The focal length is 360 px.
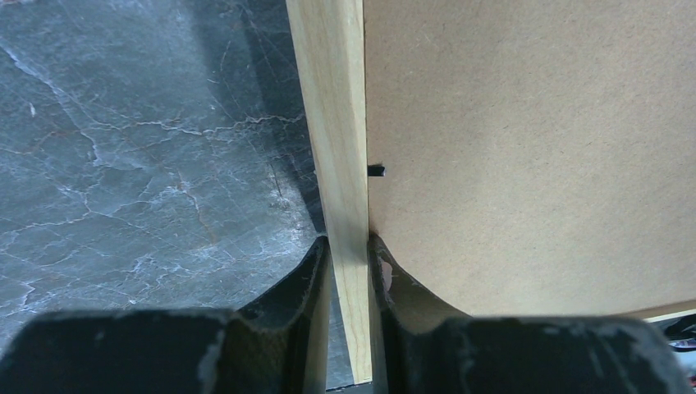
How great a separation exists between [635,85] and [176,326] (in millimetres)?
145

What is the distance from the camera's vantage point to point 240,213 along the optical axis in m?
0.133

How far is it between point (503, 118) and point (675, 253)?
19.4cm

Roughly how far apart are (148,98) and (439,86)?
0.080 m

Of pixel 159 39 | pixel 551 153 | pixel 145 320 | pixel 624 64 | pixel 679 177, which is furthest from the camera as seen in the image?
pixel 679 177

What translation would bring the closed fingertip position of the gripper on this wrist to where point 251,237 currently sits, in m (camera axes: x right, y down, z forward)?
(-0.040, -0.003, -0.004)

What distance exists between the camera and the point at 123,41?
0.082m

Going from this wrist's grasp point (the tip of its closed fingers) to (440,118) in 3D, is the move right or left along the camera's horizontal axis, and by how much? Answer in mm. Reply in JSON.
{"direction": "right", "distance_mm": 29}

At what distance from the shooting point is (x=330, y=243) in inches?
5.50

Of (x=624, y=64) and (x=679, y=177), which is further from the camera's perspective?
(x=679, y=177)

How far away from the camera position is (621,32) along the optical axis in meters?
0.100

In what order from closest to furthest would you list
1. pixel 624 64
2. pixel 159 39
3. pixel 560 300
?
pixel 159 39
pixel 624 64
pixel 560 300

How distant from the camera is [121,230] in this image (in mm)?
129

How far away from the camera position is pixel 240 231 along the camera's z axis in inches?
5.56

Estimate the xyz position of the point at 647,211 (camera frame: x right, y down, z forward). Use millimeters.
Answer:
(146, 6, 175)

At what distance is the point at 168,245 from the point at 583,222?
18.9 centimetres

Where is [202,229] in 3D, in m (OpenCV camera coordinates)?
(-0.058, 0.012, 0.136)

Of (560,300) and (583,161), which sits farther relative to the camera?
(560,300)

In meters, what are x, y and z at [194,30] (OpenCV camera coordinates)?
(-0.038, -0.039, 0.083)

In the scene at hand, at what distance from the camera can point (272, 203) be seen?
0.132 metres

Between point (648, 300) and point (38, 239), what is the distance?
0.383 meters

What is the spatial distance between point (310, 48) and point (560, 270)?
0.647 feet

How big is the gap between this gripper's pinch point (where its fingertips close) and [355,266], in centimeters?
1.2

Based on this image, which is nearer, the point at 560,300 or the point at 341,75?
the point at 341,75

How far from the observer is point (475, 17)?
90 mm

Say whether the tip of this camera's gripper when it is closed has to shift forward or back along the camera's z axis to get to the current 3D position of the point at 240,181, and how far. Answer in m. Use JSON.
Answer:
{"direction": "back", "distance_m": 0.028}

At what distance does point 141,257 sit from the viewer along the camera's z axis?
14.2cm
